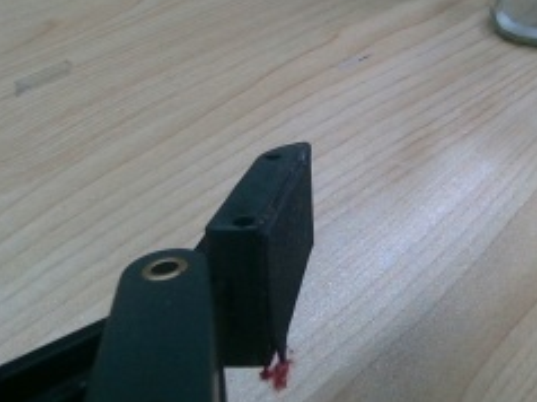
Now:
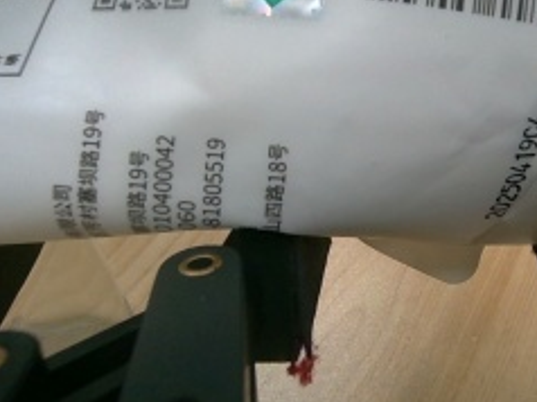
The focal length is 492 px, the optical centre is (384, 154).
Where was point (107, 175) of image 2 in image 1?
out of view
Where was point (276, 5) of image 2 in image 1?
out of view
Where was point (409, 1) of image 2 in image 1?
out of view
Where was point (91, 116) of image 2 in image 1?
out of view
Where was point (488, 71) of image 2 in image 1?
out of view
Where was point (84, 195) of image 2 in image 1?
out of view
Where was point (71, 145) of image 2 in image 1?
out of view
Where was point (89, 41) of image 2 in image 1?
out of view
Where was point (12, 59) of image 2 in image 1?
out of view
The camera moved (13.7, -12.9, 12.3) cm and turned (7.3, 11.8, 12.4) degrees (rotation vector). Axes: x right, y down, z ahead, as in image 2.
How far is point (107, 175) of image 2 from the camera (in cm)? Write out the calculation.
In image 1: out of view, so can't triangulate
Depth by eye ~ 5.6 cm
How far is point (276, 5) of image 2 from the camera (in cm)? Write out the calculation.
In image 1: out of view, so can't triangulate
Depth by eye ~ 5.8 cm
